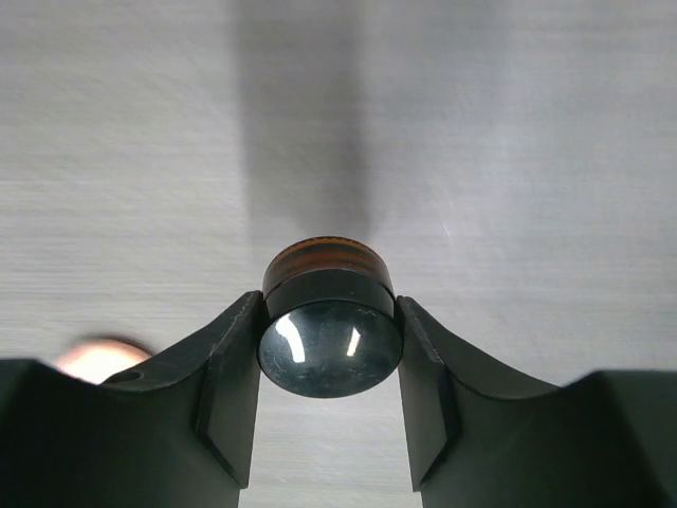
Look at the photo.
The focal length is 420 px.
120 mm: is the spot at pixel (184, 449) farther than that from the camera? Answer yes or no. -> No.
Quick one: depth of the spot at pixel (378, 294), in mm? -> 121 mm.
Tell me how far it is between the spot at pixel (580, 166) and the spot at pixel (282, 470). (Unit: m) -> 0.245 m.
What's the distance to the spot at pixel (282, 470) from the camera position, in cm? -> 26.9 cm.
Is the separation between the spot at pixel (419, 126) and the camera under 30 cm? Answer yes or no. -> Yes.
